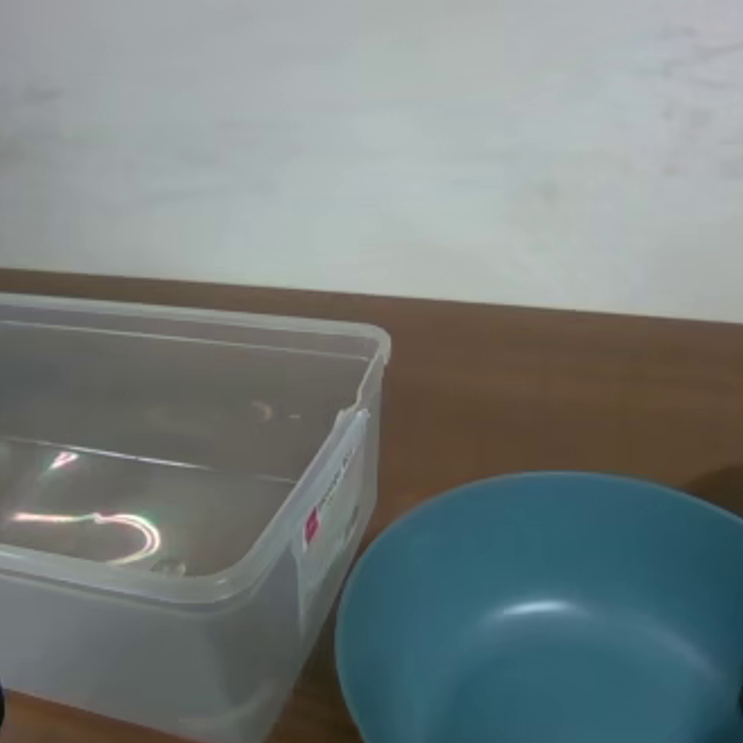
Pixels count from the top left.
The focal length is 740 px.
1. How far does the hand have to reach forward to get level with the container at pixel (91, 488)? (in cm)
29.2 centimeters
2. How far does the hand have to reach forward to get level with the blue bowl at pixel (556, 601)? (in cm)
17.8 centimeters
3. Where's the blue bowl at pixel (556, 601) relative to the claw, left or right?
Right
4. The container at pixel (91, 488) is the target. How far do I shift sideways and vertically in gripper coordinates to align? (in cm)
15.3 centimeters left, 15.0 centimeters down
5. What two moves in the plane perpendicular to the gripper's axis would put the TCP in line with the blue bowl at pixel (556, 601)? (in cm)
8.6 centimeters right, 13.6 centimeters down
